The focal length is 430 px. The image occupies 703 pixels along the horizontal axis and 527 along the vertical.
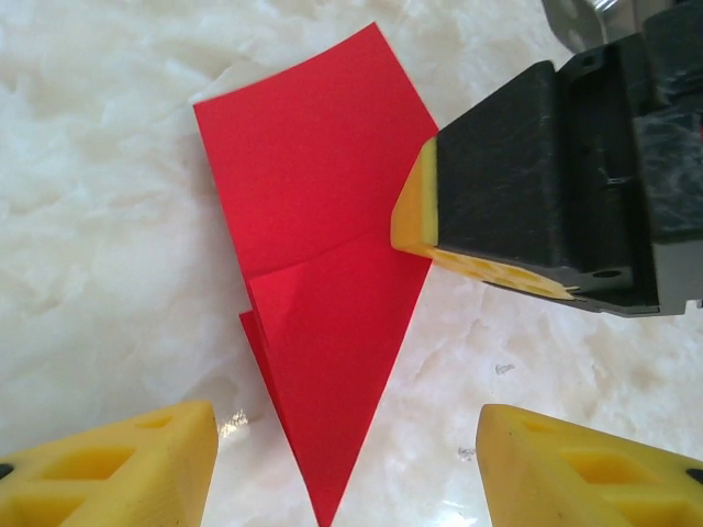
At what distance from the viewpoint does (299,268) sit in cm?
15.7

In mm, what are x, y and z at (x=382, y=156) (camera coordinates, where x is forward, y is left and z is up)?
(172, -15, 44)

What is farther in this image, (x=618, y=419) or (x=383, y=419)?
(x=618, y=419)

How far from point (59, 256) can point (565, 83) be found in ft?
0.63

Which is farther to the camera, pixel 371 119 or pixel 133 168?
pixel 133 168

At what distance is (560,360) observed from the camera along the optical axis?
0.26m

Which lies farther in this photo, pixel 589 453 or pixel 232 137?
pixel 232 137

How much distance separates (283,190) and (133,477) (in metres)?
0.12

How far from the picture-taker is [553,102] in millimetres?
102

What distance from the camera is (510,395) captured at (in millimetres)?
238

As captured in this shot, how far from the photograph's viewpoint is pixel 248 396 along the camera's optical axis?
0.19 m

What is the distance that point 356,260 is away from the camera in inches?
6.13

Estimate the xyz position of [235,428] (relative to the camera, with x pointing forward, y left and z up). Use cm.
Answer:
(18.0, 4.5, -6.7)

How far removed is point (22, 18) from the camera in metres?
0.21

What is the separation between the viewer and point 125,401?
0.17 meters

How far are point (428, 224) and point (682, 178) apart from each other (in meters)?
0.05

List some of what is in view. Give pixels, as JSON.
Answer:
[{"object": "paper plane", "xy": [320, 286]}]

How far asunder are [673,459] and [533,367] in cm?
19.6
